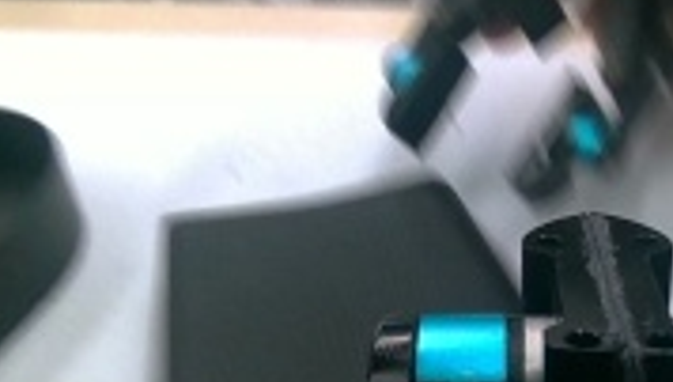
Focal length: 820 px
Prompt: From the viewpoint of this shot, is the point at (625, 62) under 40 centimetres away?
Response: Yes.

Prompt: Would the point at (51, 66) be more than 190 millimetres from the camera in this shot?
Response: Yes.

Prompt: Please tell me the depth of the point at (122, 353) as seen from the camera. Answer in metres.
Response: ~0.258 metres.

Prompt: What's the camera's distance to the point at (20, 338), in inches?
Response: ~10.7 inches.

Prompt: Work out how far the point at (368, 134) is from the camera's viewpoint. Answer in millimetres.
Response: ~361 millimetres.

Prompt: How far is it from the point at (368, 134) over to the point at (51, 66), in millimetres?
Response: ~192 millimetres.

